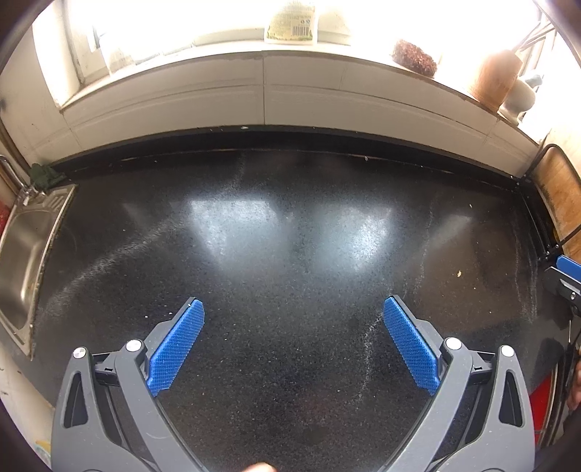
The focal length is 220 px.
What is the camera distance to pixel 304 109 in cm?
31.1

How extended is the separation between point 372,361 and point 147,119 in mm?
505

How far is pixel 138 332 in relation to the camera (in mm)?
204

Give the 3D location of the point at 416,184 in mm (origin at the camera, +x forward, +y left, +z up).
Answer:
(346, -223, 92)

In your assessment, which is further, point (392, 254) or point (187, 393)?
point (392, 254)

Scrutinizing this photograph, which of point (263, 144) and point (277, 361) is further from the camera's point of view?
point (263, 144)

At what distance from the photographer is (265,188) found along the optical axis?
1.043ft

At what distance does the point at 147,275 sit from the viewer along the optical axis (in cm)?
24.2

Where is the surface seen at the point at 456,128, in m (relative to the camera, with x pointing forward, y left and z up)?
(0.299, -0.312, 0.204)

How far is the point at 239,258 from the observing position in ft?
0.86

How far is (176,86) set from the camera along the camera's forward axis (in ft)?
0.84

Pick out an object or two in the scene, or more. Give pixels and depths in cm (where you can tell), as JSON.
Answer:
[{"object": "steel sink", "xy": [25, 250]}, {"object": "scrap", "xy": [458, 272], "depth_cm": 26.5}]

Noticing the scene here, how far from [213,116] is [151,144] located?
13.9 cm

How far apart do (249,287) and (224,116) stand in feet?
0.90

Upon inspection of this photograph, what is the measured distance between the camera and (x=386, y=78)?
0.25 meters

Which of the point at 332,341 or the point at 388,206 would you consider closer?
the point at 332,341

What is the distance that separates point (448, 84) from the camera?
0.24 m

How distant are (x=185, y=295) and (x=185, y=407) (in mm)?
137
